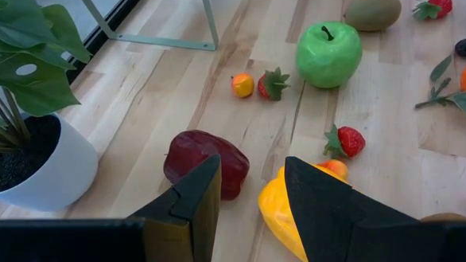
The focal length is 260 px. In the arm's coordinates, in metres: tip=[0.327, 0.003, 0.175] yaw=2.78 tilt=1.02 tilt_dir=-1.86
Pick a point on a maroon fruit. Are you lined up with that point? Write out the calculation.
Maroon fruit: at (193, 149)
Spot straight below the gripper: (259, 251)
Error right in the picture: about -0.056 m
Error up in the picture: about 0.076 m
Picture right, in the arm's axes = (cos(yaw), sin(yaw)) = (cos(2.78), sin(2.78)) = (-0.935, 0.354)
Picture up, in the arm's axes = (-sin(yaw), cos(yaw)) = (-0.354, -0.935)
Move = error right * picture right + error up * picture up = -0.056 * (-0.935, 0.354) + 0.076 * (-0.354, -0.935) = (0.025, -0.091) m
New position = tip + move = (0.327, 0.003) + (0.025, -0.091) = (0.352, -0.088) m
Length of the move = sqrt(0.025^2 + (-0.091)^2) = 0.094 m
Lined up (within 0.02 m)? 0.094 >= 0.02, so no
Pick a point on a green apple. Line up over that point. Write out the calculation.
Green apple: at (328, 54)
Spot straight below the gripper: (259, 251)
Error right in the picture: about 0.089 m
Error up in the picture: about 0.179 m
Picture right, in the arm's axes = (cos(yaw), sin(yaw)) = (cos(2.78), sin(2.78)) = (-0.935, 0.354)
Picture up, in the arm's axes = (-sin(yaw), cos(yaw)) = (-0.354, -0.935)
Move = error right * picture right + error up * picture up = 0.089 * (-0.935, 0.354) + 0.179 * (-0.354, -0.935) = (-0.147, -0.136) m
New position = tip + move = (0.327, 0.003) + (-0.147, -0.136) = (0.180, -0.133) m
Length of the move = sqrt((-0.147)^2 + (-0.136)^2) = 0.200 m
Lined up before moving (within 0.02 m)? 0.200 >= 0.02, so no
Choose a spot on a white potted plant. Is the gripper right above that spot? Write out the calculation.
White potted plant: at (23, 126)
Spot straight below the gripper: (259, 251)
Error right in the picture: about -0.211 m
Error up in the picture: about 0.089 m
Picture right, in the arm's axes = (cos(yaw), sin(yaw)) = (cos(2.78), sin(2.78)) = (-0.935, 0.354)
Picture up, in the arm's axes = (-sin(yaw), cos(yaw)) = (-0.354, -0.935)
Move = error right * picture right + error up * picture up = -0.211 * (-0.935, 0.354) + 0.089 * (-0.354, -0.935) = (0.166, -0.158) m
New position = tip + move = (0.327, 0.003) + (0.166, -0.158) = (0.493, -0.155) m
Length of the move = sqrt(0.166^2 + (-0.158)^2) = 0.229 m
Lined up (within 0.02 m)? 0.229 >= 0.02, so no
